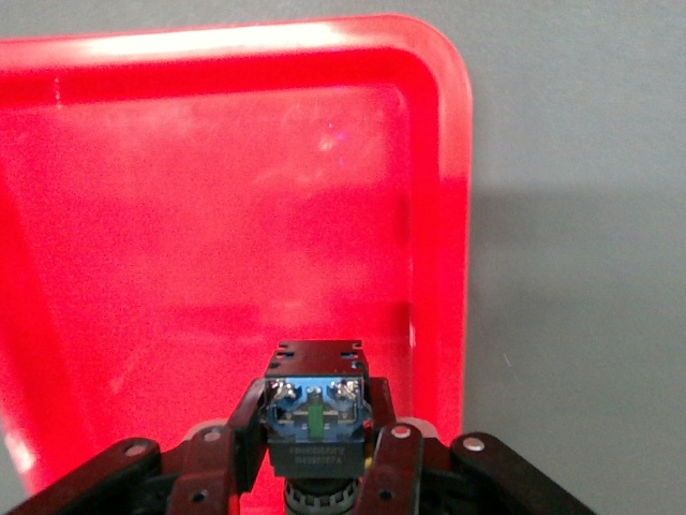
distance the surface at (218, 16) to the surface at (254, 152) (mm) ... 65
sensor-to-surface at (441, 60) distance (mm) ... 176
lens-to-surface at (47, 471) distance (mm) ... 263
measured distance the surface at (519, 18) to the surface at (411, 140) (mm) ... 75
